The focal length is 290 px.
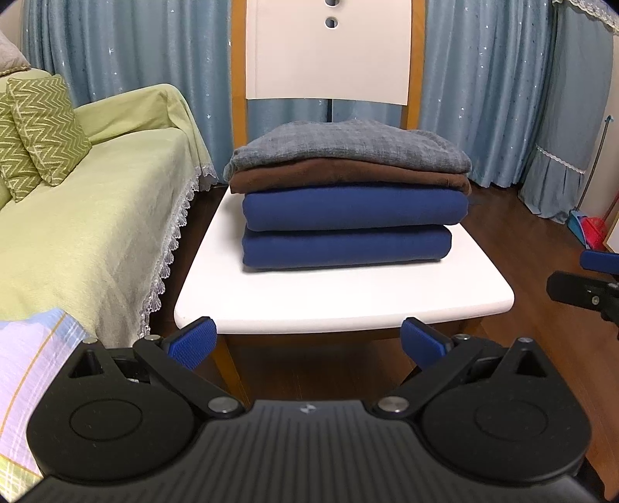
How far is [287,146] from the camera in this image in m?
0.278

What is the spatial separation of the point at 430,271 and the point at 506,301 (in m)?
0.124

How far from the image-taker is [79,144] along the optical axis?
0.651 metres

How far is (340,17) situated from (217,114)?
663 millimetres

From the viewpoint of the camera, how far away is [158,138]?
2.492ft

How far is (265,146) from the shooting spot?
0.292m

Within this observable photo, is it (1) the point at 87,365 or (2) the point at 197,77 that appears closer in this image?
(1) the point at 87,365

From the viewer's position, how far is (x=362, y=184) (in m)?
0.299

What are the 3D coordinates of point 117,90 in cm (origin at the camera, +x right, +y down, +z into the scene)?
(-75.1, -63.4, 79.9)

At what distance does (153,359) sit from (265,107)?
3.446 ft

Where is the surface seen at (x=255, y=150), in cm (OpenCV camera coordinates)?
(-5.7, -10.7, 28.3)

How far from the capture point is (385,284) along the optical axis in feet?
1.108

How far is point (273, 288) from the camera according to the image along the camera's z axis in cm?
32.6

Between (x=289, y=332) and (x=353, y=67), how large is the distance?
49.8 cm

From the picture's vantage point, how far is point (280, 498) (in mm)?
35

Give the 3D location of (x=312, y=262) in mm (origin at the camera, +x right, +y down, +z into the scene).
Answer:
(3, 11, 328)

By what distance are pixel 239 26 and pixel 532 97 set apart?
5.604 ft

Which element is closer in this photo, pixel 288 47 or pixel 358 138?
pixel 358 138

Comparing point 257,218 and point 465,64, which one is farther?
point 465,64

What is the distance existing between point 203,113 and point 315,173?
0.876 metres

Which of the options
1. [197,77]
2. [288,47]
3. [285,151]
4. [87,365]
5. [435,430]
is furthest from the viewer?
[197,77]

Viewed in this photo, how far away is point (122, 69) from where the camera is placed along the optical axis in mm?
771

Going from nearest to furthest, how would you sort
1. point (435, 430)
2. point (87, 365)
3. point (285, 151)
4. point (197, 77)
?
point (435, 430), point (87, 365), point (285, 151), point (197, 77)
